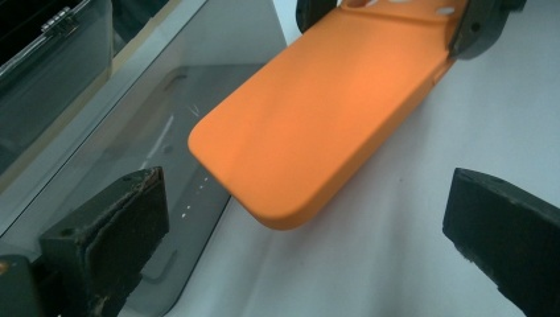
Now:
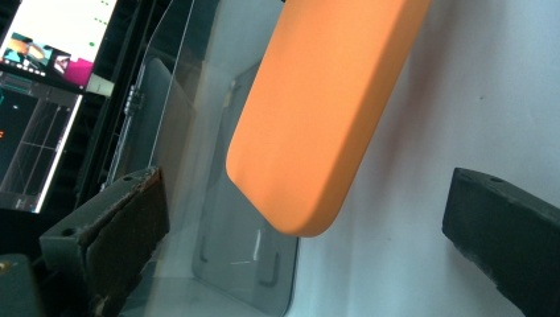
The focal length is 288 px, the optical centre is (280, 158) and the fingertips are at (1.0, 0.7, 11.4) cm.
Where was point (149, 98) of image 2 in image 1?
[80, 32]
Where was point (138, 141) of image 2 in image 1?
[38, 66]
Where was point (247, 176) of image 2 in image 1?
[222, 158]
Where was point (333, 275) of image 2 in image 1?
[237, 283]
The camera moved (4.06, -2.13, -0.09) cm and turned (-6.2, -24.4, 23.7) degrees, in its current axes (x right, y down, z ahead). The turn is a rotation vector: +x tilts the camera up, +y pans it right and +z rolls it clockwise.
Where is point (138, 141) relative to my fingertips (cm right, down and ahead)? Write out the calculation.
In image 1: (38, 66)
Lens distortion: small
Without the rotation = (38, 66) rotated by (6.2, 24.4, -23.7) degrees = (177, 119)
Shift in x = 177 − 138 = 39 px
Pixels from centre = 177 − 280 = -103 px
Depth = (focal length × move right − pixels from centre × move ahead) / shift = (288 × 4.06 − (-103) × (-0.09)) / 39 = (1169.28 − 9.27) / 39 = 1160.01 / 39 = 29.7 cm
Right of the camera ≈ -14.8 cm
Down from the camera ≈ -1.7 cm
From the fingertips = (right, down, depth) − fingertips = (-14.8, -1.7, 29.7) − (1.0, 0.7, 11.4) = (-15.8, -2.4, 18.3) cm
Is that point where the fingertips would close? no
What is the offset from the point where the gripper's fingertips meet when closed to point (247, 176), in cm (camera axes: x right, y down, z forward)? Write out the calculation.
In image 1: (222, 158)
Lens distortion: small
Without the rotation = (222, 158) rotated by (6.2, 24.4, -23.7) degrees = (342, 125)
Shift in x = 342 − 247 = 95 px
Pixels from centre = 342 − 280 = 62 px
Depth = (focal length × move right − pixels from centre × move ahead) / shift = (288 × 4.06 − 62 × (-0.09)) / 95 = (1169.28 − (-5.58)) / 95 = 1174.86 / 95 = 12.4 cm
Right of the camera = (x − centre x) × depth / focal length = (247 − 280) × 12.4 / 288 = -1.4 cm
Down from the camera = (y − centre y) × depth / focal length = (176 − 158) × 12.4 / 288 = 0.8 cm
From the fingertips = (right, down, depth) − fingertips = (-1.4, 0.8, 12.4) − (1.0, 0.7, 11.4) = (-2.4, 0.1, 1.0) cm
Is that point where the fingertips would close? maybe
